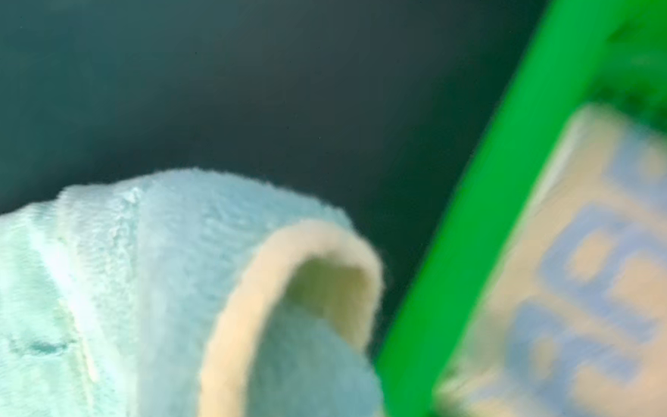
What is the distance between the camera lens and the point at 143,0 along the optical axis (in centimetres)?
23.0

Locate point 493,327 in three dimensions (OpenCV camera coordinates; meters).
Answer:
(0.053, 0.039, 0.210)

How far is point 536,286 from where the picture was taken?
0.214 m

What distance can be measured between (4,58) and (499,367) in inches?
9.95

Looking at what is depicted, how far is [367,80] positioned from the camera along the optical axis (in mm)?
239

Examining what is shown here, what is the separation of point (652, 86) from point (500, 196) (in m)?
0.119

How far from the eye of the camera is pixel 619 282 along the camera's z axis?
216 millimetres

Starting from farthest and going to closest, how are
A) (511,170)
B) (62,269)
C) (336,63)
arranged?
(336,63) → (62,269) → (511,170)

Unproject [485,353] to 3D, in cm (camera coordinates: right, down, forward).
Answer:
(5.0, 4.7, 20.9)

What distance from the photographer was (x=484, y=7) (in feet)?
0.801

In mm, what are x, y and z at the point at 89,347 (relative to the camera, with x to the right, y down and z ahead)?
(-101, 55, 199)

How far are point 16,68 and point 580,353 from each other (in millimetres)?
265

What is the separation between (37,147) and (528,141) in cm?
20.6

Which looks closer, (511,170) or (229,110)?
(511,170)

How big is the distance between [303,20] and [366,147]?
0.203 feet

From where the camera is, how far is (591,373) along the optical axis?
21.4 cm

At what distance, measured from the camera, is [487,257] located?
0.145 meters

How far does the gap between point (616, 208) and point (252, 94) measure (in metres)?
0.143

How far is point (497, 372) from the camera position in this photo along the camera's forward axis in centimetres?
21.0

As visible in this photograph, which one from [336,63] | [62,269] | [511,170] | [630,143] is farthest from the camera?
[336,63]

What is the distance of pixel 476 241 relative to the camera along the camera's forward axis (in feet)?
0.475

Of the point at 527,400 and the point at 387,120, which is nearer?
the point at 527,400

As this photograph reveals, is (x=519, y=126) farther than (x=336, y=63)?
No
